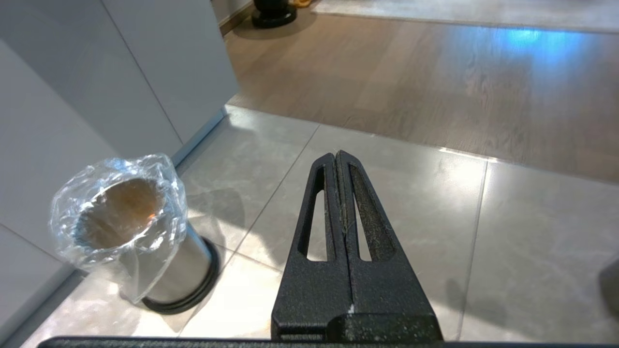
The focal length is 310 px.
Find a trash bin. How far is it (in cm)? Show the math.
Pixel: (99, 221)
Opposite edges: (93, 165), (169, 313)
Apparent size = sqrt((169 - 93)^2 + (313 - 165)^2) = 166 px
Physical size: about 39.4 cm
Depth = focal length * physical size / apparent size = 310 * 39.4 / 166 = 73.6 cm
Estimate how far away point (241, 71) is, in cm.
149.3
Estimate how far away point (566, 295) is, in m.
0.684
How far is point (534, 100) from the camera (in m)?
1.117
